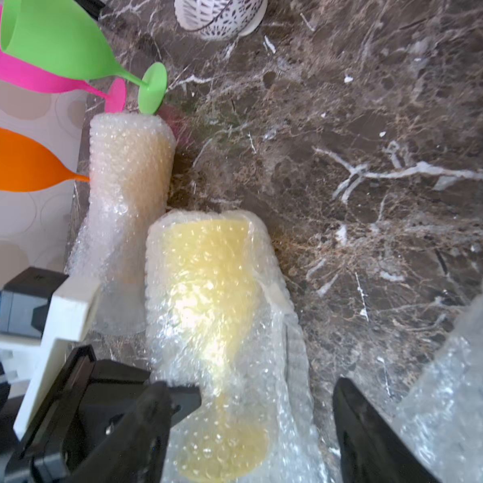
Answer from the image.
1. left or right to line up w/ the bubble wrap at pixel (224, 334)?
For the bubble wrap at pixel (224, 334), it's left.
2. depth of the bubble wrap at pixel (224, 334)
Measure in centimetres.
It's 20.4 centimeters away.
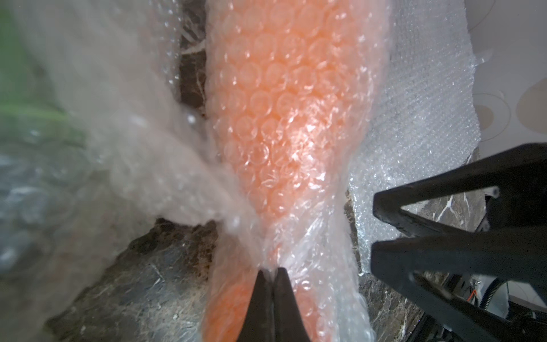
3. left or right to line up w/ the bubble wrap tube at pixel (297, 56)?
For the bubble wrap tube at pixel (297, 56), it's right.
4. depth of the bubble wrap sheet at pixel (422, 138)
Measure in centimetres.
It's 27.6 centimeters away.
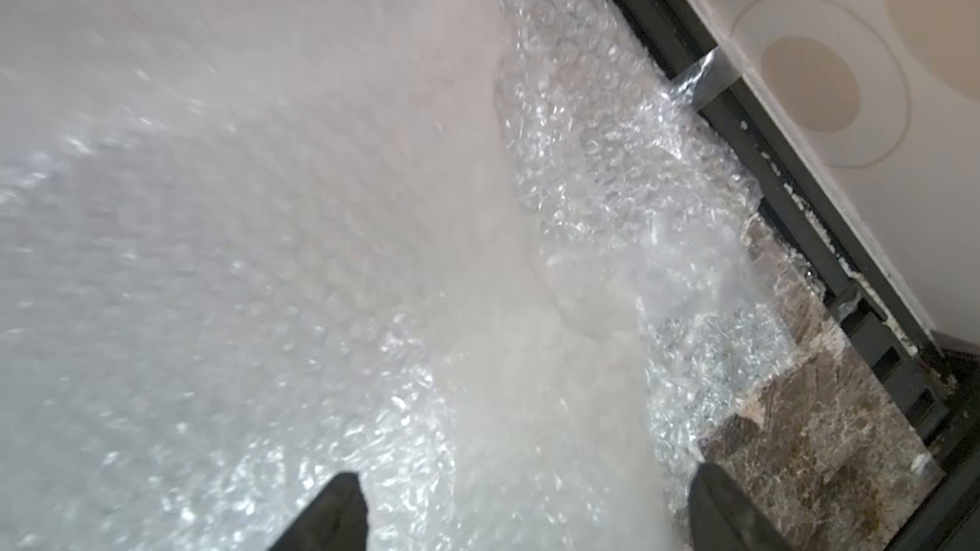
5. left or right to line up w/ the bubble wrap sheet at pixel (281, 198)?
For the bubble wrap sheet at pixel (281, 198), it's left.
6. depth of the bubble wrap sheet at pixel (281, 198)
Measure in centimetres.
It's 18.4 centimeters away.
